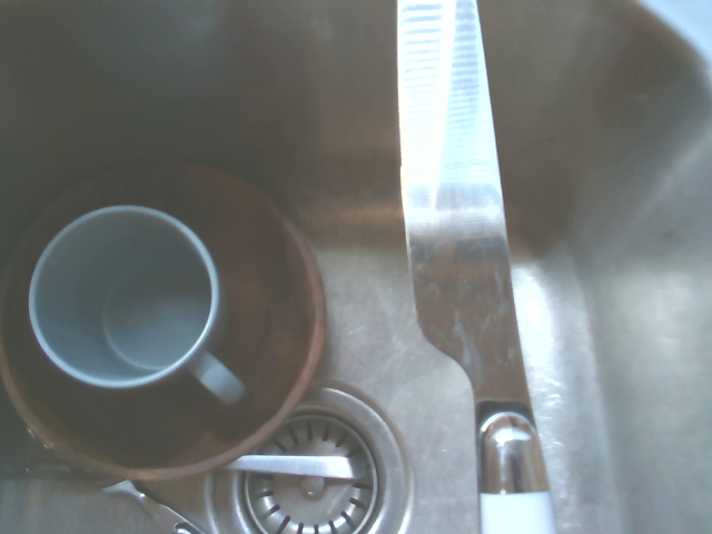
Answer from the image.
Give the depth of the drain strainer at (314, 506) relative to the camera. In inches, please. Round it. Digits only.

16

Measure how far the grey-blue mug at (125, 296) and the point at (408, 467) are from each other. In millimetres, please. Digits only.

192

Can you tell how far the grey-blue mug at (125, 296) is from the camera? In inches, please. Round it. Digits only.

15

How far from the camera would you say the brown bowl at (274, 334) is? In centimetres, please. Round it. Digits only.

40

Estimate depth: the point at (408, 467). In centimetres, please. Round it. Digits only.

40

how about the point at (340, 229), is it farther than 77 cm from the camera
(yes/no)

no

